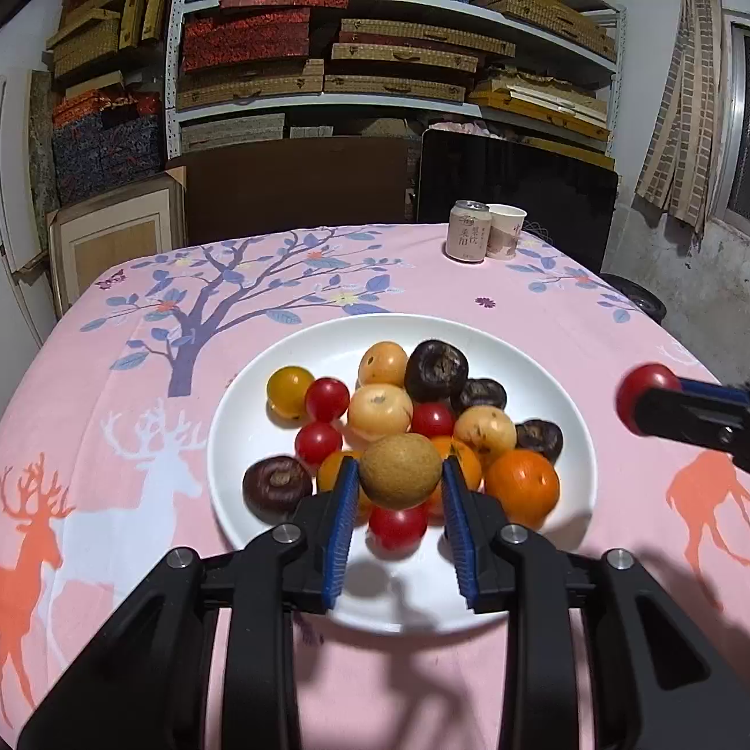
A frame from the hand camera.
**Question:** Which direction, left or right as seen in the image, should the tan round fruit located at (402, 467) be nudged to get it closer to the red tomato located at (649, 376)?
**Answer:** Right

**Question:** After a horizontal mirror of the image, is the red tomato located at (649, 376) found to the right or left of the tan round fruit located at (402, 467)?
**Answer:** Left

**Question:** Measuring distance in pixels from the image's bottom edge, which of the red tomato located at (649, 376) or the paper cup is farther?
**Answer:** The paper cup

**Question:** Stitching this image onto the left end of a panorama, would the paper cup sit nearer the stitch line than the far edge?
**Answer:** Yes

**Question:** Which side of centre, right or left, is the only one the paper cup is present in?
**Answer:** Right

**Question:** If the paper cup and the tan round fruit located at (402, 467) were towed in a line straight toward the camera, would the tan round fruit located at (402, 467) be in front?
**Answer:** Yes

